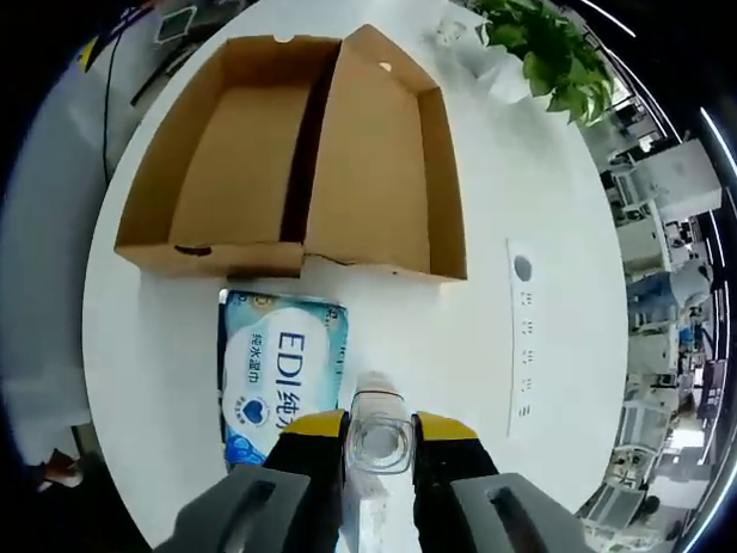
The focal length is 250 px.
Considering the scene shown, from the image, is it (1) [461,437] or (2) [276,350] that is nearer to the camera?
(1) [461,437]

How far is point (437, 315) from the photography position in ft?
0.871

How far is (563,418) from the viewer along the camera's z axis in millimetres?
304

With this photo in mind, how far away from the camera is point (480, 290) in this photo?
0.947 feet

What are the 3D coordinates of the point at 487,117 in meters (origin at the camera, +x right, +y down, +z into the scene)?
(0.224, -0.316, 0.381)

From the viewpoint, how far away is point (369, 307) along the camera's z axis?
0.246 meters

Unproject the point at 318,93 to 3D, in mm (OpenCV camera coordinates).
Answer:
(-72, -253, 277)

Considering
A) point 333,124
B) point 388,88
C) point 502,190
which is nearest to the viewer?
point 333,124

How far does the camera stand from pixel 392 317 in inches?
9.87

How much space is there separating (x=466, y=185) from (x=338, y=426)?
33.2cm

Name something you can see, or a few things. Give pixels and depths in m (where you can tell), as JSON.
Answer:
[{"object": "potted plant", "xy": [542, 48]}, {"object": "blue wipes pack", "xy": [282, 369], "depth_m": 0.153}]

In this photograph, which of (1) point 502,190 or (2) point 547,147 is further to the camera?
(2) point 547,147

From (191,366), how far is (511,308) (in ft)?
1.252

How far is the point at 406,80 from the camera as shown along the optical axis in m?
0.280

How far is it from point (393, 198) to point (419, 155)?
89mm

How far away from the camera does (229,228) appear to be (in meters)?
0.219

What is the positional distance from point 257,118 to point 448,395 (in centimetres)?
40.4

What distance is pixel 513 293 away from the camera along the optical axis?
30.5cm
